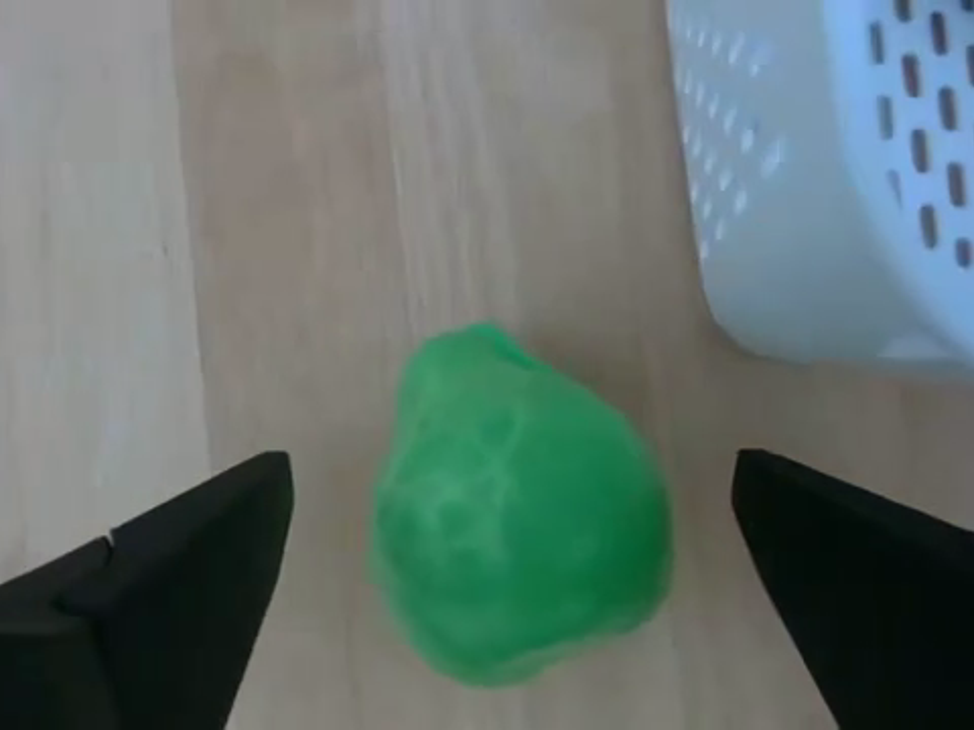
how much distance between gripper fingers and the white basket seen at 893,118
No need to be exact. 10cm
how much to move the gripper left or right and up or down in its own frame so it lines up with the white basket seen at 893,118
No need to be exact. 7cm right; 6cm up
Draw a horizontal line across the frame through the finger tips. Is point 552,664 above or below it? below
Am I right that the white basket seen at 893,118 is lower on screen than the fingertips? no
